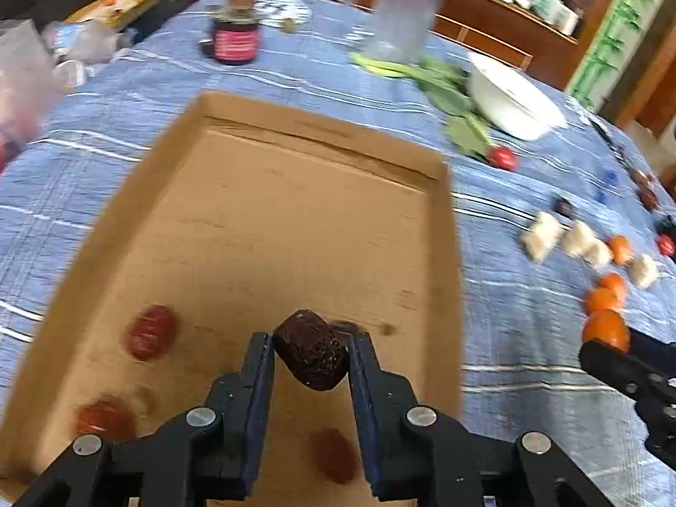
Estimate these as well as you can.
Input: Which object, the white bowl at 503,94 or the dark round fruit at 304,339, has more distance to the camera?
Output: the white bowl
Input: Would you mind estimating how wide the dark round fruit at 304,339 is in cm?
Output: 1.8 centimeters
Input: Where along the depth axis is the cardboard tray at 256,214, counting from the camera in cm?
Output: 25.8 centimeters
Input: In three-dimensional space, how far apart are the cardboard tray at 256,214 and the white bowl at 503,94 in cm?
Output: 31.3 centimeters
